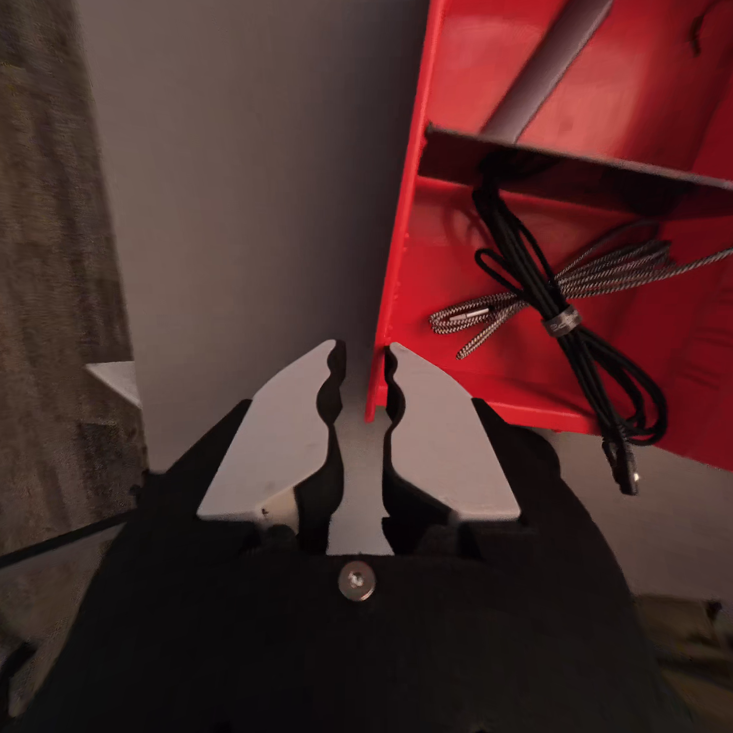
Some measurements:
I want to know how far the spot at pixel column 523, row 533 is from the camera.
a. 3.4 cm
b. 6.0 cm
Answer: b
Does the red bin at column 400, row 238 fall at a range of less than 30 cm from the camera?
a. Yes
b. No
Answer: a
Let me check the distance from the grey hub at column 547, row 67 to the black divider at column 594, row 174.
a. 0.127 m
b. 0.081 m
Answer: b
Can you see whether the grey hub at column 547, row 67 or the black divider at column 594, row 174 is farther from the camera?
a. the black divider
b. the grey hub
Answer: b
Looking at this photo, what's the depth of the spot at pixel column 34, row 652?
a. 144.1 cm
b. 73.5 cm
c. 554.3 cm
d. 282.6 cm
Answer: a
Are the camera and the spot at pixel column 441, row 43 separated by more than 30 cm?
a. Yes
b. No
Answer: b
